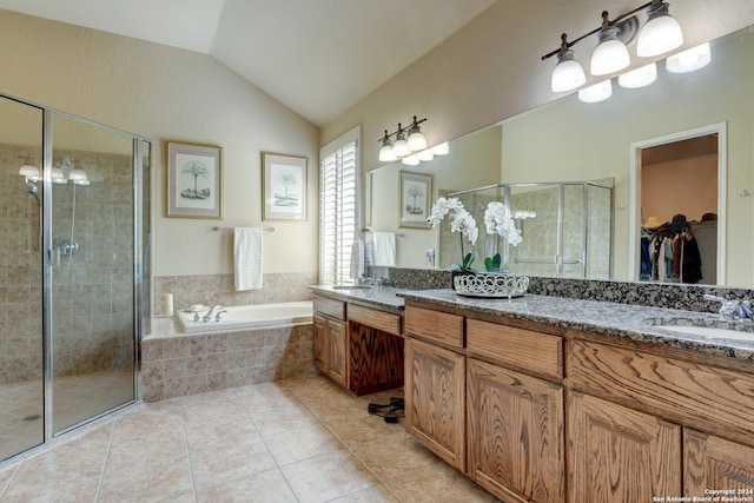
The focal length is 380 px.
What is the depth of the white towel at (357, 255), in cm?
326.8
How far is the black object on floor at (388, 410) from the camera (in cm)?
252.1
